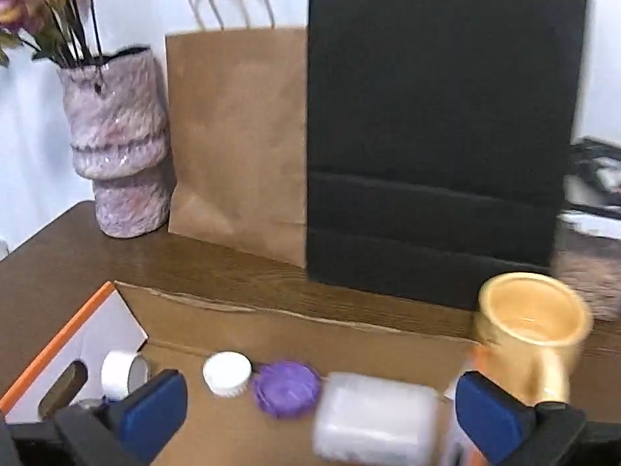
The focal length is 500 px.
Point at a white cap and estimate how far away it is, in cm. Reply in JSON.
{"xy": [227, 370], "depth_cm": 41.0}
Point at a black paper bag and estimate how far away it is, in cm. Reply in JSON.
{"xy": [445, 86], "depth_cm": 40.2}
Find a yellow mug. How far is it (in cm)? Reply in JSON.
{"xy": [541, 362], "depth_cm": 34.3}
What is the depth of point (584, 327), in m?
0.36
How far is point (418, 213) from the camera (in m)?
0.47
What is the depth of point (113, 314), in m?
0.42
